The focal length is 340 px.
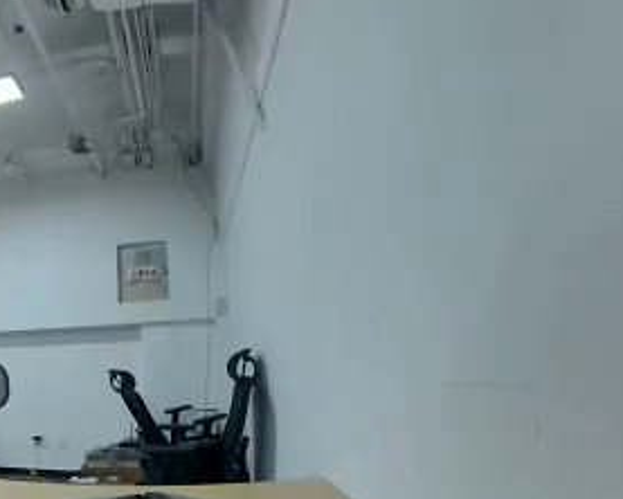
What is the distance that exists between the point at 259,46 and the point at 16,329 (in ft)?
9.016

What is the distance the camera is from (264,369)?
1574 millimetres

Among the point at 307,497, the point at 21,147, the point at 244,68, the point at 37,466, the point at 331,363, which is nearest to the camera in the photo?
the point at 307,497

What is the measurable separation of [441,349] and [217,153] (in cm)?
238.7

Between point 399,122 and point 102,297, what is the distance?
8.561 feet

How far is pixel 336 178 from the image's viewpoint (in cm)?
89.2

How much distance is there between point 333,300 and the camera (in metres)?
0.919

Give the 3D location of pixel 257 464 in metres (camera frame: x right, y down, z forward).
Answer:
(-0.200, 1.105, 1.583)

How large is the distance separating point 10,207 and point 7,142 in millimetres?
612

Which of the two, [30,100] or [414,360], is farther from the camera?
[30,100]

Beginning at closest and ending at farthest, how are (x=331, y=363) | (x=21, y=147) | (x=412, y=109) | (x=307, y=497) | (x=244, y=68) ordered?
(x=412, y=109)
(x=307, y=497)
(x=331, y=363)
(x=244, y=68)
(x=21, y=147)

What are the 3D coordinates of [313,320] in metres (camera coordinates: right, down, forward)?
(0.012, 0.205, 1.038)

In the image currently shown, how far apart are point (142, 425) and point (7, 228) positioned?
2.252m

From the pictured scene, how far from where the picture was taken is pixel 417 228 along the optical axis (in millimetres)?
622

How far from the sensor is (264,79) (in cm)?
131.4

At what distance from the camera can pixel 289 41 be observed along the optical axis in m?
1.060

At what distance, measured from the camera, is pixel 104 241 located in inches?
100.55

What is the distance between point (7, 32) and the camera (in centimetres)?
150.1

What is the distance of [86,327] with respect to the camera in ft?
7.549

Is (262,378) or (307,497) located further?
(262,378)

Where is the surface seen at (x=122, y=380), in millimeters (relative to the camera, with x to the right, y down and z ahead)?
(-1085, 782, 1719)

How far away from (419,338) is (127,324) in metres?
2.502

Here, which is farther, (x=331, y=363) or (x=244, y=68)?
(x=244, y=68)
